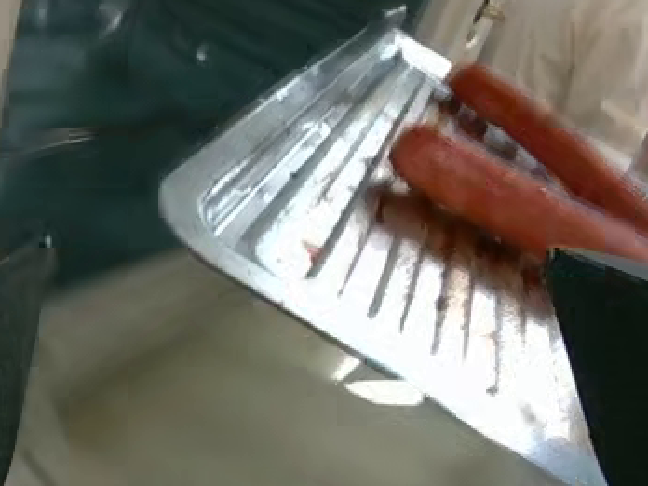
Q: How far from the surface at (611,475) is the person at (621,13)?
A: About 100.6 centimeters.
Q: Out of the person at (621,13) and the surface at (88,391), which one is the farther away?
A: That's the person at (621,13).
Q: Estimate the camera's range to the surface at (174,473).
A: Roughly 22.8 centimeters.
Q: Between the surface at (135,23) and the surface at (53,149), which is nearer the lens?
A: Closer: the surface at (53,149)
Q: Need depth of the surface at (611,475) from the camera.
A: I'd say 8.9 centimeters.
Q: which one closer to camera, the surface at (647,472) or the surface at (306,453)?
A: The surface at (647,472) is nearer.
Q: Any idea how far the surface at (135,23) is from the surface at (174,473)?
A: Close to 31.5 centimeters.
